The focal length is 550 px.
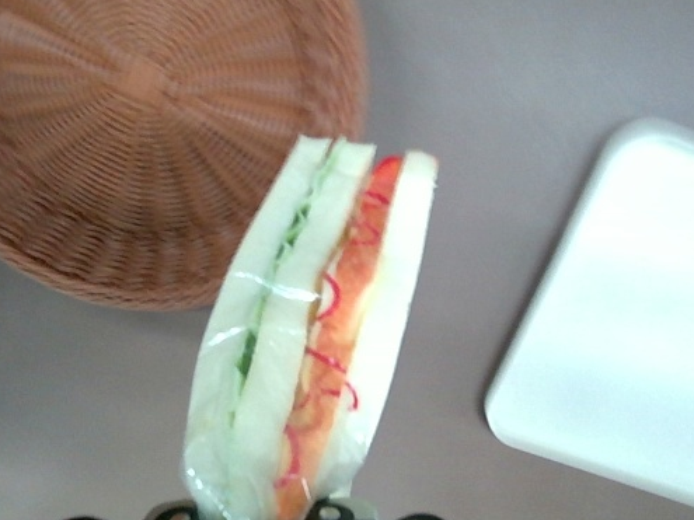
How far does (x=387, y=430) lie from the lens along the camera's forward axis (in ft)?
1.477

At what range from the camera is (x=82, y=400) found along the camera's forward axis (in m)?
0.446

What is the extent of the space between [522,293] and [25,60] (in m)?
0.387

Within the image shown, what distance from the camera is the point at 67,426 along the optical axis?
45.3 centimetres

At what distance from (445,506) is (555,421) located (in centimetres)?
12.1

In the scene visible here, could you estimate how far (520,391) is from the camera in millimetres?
437

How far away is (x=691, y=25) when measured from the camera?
1.200 feet

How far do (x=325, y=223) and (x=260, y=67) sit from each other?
25.4 cm

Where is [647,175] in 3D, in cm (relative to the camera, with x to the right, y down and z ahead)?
(21.7, -6.1, 39.1)

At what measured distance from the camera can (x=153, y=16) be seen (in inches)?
14.09

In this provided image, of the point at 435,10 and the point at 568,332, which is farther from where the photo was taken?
the point at 568,332

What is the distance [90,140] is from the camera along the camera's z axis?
0.379 m

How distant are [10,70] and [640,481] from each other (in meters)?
0.576

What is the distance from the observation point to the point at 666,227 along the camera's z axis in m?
0.401

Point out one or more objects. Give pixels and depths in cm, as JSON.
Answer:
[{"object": "tray", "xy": [661, 341], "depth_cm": 42.4}, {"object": "sandwich", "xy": [323, 341], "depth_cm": 12.9}, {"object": "basket", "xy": [105, 86], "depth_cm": 37.1}]

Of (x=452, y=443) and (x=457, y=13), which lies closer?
(x=457, y=13)

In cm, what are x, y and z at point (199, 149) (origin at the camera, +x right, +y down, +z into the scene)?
(-10.3, -7.7, 38.0)
